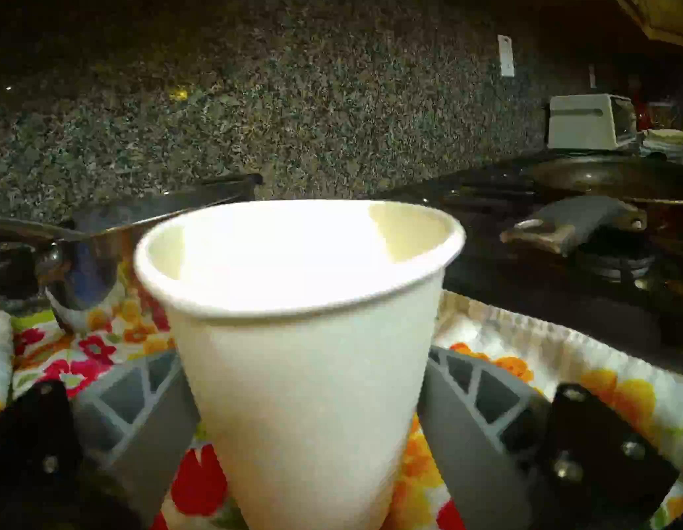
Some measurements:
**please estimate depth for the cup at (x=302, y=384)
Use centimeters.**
5.9

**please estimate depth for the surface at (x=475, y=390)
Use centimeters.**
8.1

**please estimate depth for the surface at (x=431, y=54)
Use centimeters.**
64.6

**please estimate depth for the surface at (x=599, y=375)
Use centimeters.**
14.0

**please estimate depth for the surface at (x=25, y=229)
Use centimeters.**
14.4

